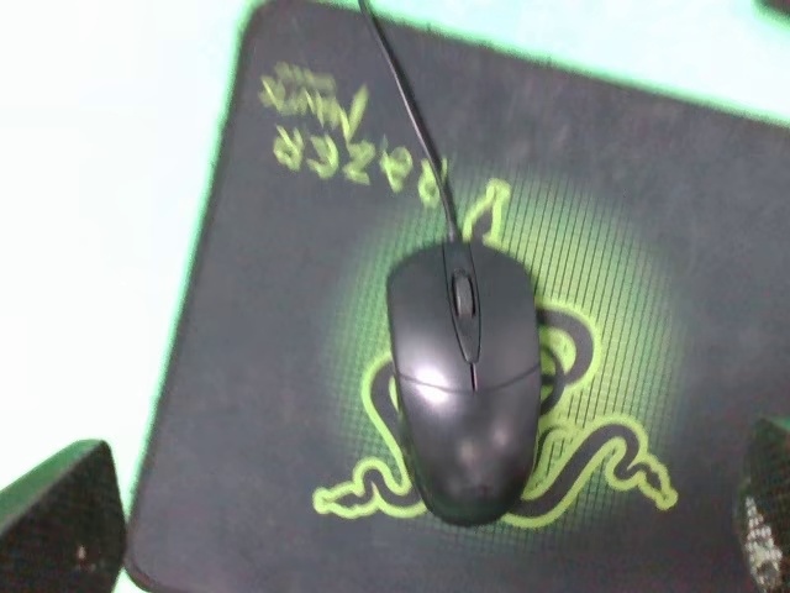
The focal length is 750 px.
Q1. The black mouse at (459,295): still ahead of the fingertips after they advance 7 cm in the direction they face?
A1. Yes.

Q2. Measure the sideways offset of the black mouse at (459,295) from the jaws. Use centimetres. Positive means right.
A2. +2.0

